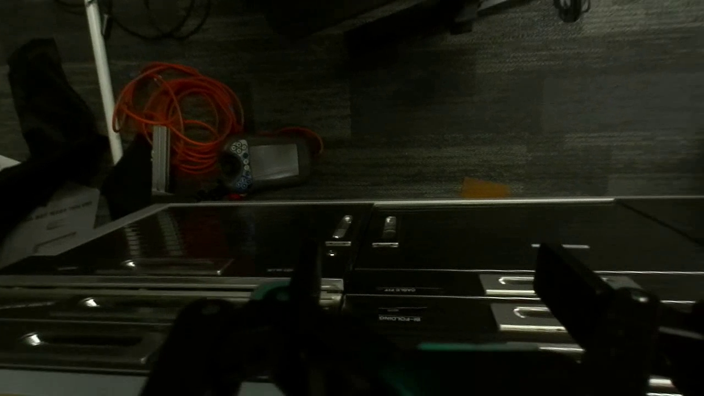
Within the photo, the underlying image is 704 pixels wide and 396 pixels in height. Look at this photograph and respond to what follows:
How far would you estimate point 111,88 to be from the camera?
4.125 ft

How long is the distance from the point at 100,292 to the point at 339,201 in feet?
2.12

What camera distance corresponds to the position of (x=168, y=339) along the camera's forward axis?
9.6 centimetres

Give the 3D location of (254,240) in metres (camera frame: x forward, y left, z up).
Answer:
(0.801, 0.196, -0.079)

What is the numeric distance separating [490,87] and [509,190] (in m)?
0.30

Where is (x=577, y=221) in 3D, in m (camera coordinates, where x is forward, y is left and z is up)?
(0.869, -0.482, -0.046)

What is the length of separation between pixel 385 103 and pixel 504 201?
1.417 feet

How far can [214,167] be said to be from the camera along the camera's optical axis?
49.00 inches

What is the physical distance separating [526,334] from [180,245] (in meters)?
0.63

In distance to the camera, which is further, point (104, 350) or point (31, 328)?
point (31, 328)

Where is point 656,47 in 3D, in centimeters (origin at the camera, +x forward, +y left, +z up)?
(103.5, -77.6, 39.3)

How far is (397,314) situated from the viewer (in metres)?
0.51

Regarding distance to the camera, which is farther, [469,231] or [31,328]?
[469,231]

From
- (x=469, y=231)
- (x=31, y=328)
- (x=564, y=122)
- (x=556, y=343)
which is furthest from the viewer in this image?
(x=564, y=122)

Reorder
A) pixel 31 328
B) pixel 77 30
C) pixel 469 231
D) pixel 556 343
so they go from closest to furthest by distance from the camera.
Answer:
pixel 556 343 < pixel 31 328 < pixel 469 231 < pixel 77 30

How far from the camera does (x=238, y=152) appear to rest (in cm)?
117.5

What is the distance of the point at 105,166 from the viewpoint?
1.32 meters

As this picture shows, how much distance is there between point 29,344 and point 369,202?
77.1 cm

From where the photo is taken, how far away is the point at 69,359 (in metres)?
0.44

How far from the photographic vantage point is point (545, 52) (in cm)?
107.0

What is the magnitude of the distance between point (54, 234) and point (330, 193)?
2.784 ft

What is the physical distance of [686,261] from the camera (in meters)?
0.65

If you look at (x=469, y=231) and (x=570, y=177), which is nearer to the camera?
(x=469, y=231)
